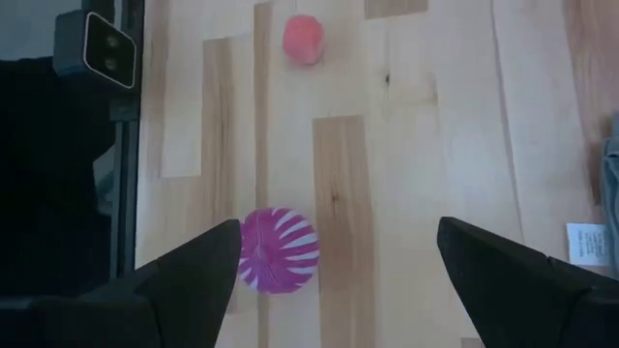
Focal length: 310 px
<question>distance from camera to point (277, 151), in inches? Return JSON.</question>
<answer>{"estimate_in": 9.1}</answer>
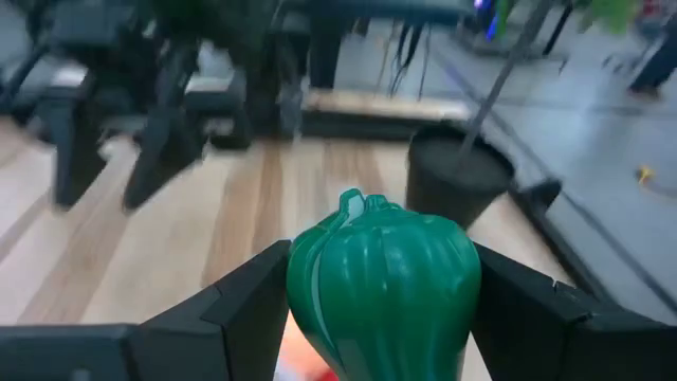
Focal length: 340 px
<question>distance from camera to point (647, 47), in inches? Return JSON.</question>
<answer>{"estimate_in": 138.4}</answer>
